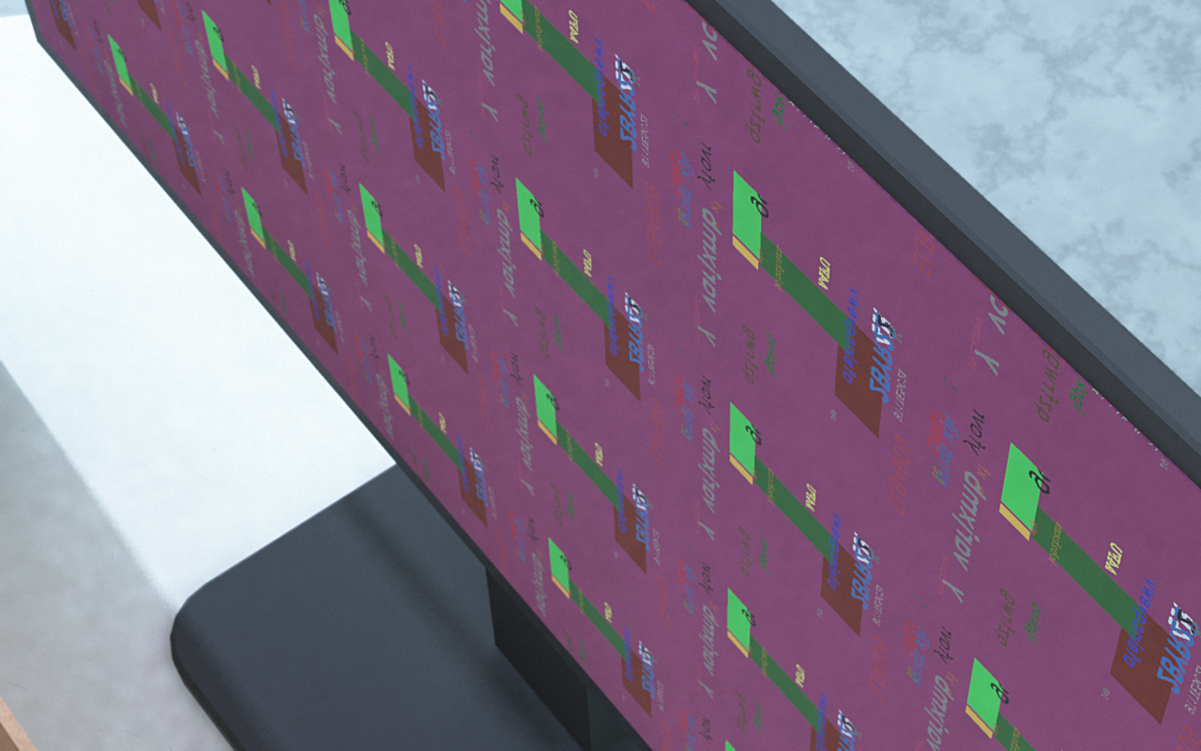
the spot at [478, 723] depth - 90.5 centimeters
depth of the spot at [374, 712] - 90.9 centimeters
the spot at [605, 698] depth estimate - 80.7 centimeters
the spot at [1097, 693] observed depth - 51.8 centimeters
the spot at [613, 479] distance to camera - 69.1 centimeters
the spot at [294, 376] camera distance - 100.0 centimeters
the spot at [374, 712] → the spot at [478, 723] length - 3.5 centimeters
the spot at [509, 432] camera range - 74.4 centimeters
